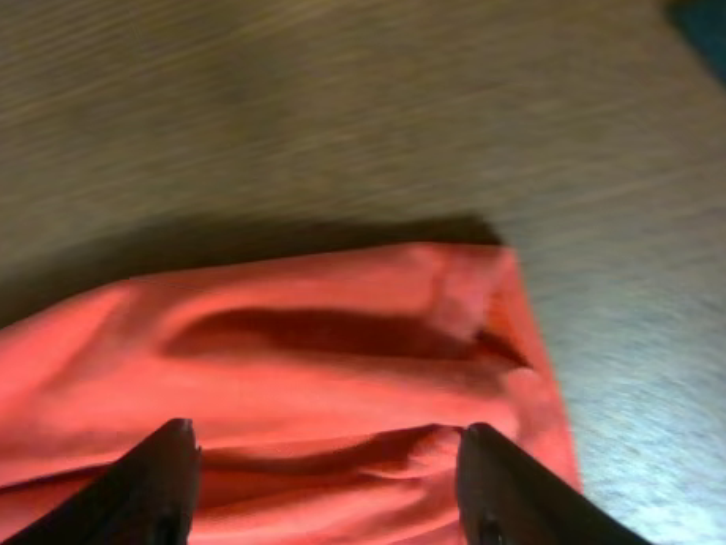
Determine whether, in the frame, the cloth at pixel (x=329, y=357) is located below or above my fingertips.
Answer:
Above
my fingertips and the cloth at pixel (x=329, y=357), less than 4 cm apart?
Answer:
No
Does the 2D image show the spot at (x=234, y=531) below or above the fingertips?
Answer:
Below
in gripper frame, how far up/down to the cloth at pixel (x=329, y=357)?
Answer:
Down 2.4 cm
